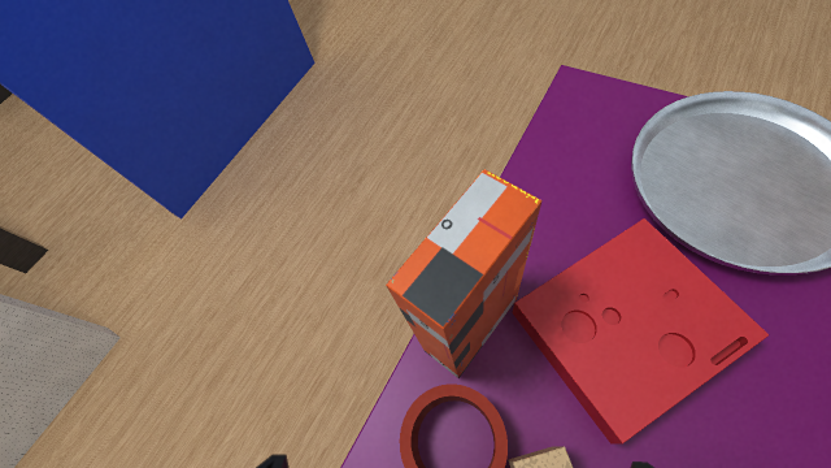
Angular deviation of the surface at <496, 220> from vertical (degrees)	90
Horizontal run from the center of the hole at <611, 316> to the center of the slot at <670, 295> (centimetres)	6.3
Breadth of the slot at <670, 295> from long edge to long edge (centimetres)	0.9
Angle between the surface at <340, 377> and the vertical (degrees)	90
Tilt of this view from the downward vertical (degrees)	28
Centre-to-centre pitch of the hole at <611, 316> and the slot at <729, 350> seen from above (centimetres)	10.3
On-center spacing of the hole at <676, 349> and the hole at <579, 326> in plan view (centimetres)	8.8
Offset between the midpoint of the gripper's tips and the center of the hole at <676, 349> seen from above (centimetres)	21.5
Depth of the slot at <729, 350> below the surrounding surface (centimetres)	1.2
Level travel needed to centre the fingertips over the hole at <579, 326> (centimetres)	15.8
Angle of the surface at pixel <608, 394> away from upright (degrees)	90
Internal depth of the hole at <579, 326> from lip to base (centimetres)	0.7
